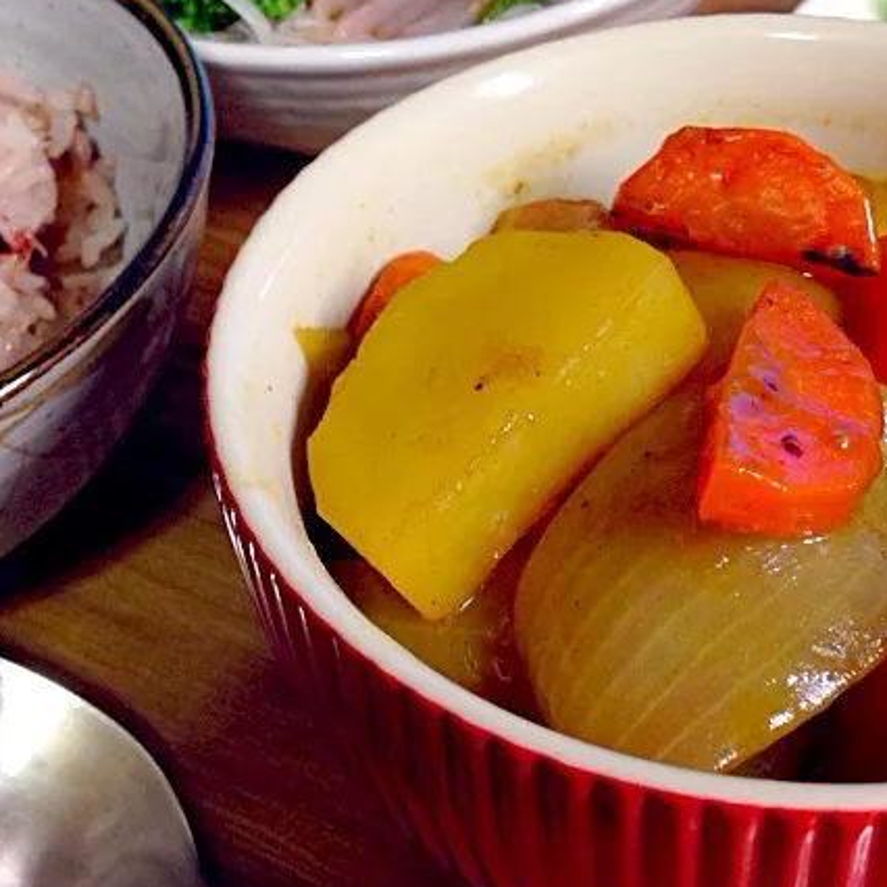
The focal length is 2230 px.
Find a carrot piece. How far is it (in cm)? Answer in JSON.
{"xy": [750, 200], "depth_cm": 25.9}
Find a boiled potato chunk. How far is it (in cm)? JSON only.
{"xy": [494, 398], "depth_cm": 23.8}
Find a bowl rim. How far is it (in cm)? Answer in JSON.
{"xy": [746, 790], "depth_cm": 20.4}
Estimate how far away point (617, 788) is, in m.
0.205
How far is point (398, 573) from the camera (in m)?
0.233
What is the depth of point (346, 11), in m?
0.399
